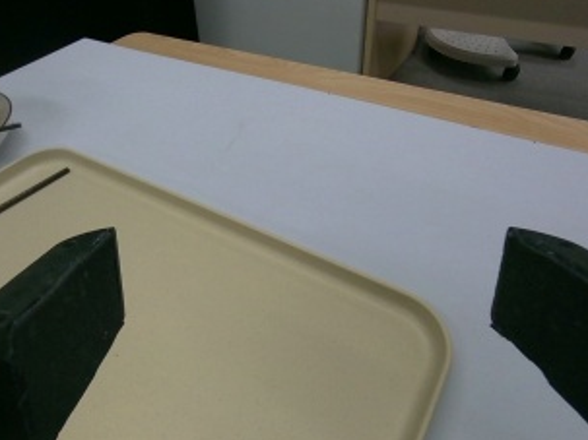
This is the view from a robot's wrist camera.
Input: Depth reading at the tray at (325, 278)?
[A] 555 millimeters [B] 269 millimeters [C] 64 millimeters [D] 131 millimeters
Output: [B]
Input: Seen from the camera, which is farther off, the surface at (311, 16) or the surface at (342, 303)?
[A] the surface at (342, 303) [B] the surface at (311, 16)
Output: [B]
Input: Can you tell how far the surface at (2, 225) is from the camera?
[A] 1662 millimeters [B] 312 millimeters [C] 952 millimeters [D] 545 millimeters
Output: [B]
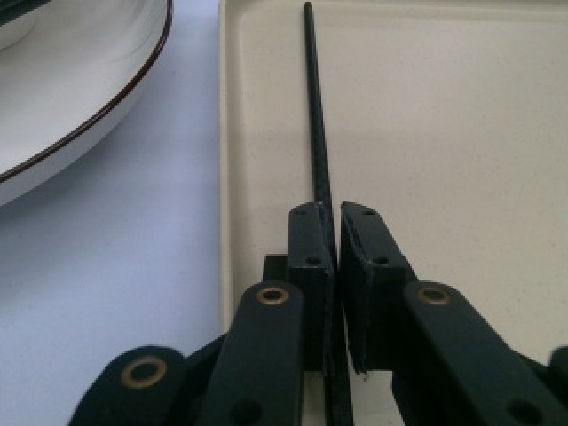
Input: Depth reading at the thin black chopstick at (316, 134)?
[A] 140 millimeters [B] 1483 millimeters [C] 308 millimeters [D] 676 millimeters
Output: [A]
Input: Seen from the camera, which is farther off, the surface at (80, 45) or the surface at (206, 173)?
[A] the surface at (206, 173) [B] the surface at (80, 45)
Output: [B]
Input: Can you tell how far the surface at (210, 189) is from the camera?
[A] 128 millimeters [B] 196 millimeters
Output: [A]
